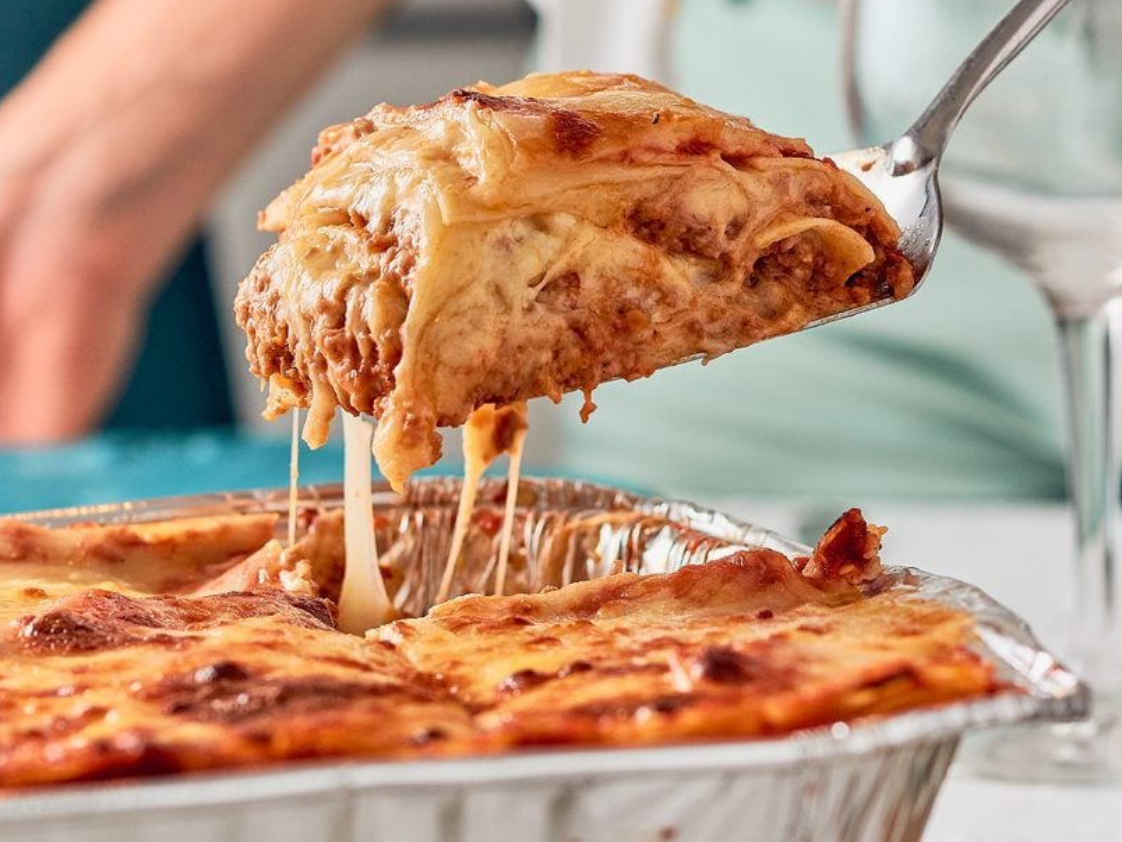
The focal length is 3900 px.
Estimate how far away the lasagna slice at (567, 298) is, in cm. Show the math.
Edges: (264, 408), (860, 183)
Physical span ≈ 12.7 cm
Span in the image = √((860 − 264)² + (408 − 183)²) = 637 px
Distance = focal length × physical span ÷ span in the image = 3900 × 12.7 ÷ 637 = 77.8 cm
